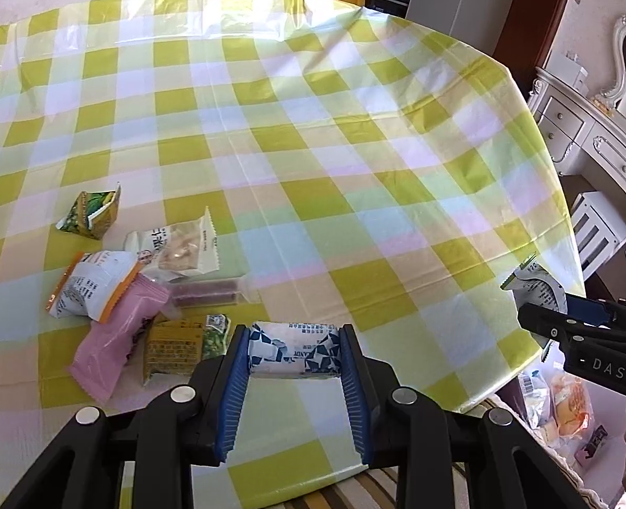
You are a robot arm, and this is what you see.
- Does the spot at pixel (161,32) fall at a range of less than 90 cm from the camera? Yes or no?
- yes
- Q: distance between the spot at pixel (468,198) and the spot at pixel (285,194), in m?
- approx. 0.229 m
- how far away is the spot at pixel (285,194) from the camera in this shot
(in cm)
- approx. 29.8 cm
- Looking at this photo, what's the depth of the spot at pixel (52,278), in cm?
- approx. 18.8 cm
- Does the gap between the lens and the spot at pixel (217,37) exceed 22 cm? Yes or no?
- yes
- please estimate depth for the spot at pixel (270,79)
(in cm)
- approx. 42.3 cm
